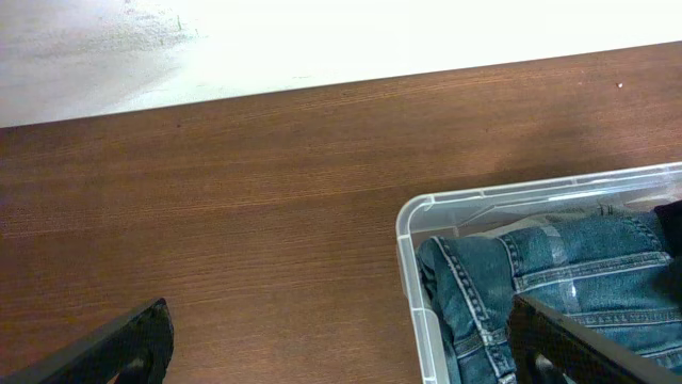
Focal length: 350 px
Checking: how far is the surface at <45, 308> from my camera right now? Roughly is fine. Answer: 40cm.
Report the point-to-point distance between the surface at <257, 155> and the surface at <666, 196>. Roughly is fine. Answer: 51cm.
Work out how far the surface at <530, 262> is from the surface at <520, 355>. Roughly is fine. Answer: 25cm.
